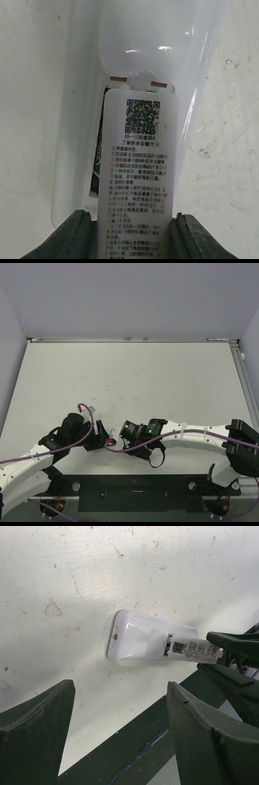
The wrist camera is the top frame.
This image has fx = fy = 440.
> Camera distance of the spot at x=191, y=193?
The distance between the camera and the spot at x=191, y=193 comes out to 19.5 cm.
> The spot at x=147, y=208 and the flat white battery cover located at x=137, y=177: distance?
The estimated distance from the flat white battery cover located at x=137, y=177 to the spot at x=147, y=208 is 1.0 cm.
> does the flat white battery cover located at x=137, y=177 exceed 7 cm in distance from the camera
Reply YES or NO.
YES
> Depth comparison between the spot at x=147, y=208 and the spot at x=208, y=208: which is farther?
Of the pair the spot at x=147, y=208 and the spot at x=208, y=208, the one farther out is the spot at x=208, y=208.
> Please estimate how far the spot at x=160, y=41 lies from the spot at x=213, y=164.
The real-world distance between the spot at x=160, y=41 and the spot at x=213, y=164 is approximately 7.2 cm.
